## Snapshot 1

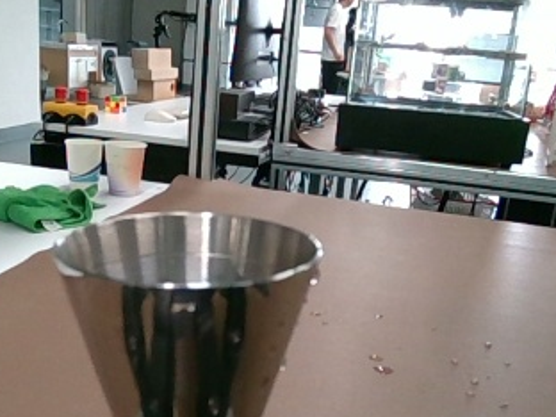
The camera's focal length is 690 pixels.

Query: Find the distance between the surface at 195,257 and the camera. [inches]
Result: 5.6
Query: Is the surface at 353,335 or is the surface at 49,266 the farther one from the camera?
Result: surface at 49,266
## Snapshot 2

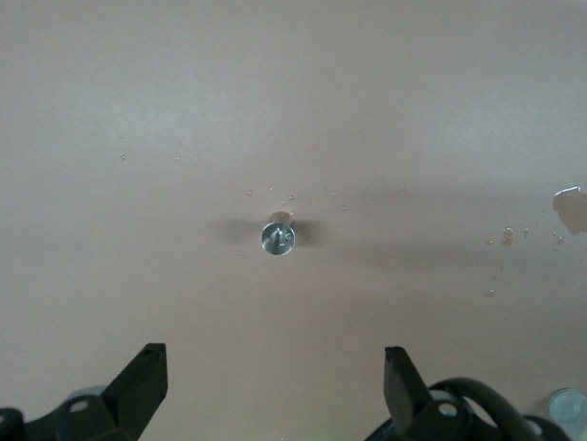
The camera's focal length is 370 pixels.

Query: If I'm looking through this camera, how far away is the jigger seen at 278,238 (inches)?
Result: 20.6
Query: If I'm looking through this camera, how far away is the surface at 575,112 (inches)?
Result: 23.3
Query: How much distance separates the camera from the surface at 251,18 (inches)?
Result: 22.6
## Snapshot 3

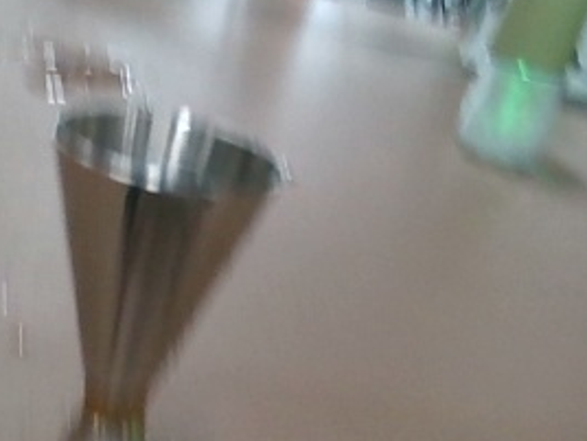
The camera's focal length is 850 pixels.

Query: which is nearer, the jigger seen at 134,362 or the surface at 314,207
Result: jigger seen at 134,362
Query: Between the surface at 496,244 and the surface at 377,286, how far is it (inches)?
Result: 5.5
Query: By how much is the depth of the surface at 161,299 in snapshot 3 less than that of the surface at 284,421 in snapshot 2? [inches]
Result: 19.3
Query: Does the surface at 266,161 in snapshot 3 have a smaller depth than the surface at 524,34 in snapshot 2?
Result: yes
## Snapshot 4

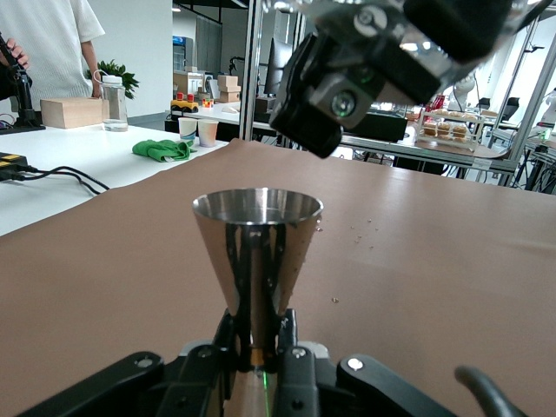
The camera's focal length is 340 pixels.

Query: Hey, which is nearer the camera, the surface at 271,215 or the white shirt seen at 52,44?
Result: surface at 271,215
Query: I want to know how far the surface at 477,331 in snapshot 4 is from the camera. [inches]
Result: 15.9
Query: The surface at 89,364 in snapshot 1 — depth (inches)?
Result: 21.7
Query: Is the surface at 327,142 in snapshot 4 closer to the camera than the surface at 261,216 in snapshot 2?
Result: yes
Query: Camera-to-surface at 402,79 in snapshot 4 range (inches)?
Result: 6.6
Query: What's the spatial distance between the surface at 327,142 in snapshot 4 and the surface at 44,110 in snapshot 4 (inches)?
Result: 53.7
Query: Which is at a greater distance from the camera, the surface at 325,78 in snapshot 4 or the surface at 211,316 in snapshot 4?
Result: surface at 211,316 in snapshot 4
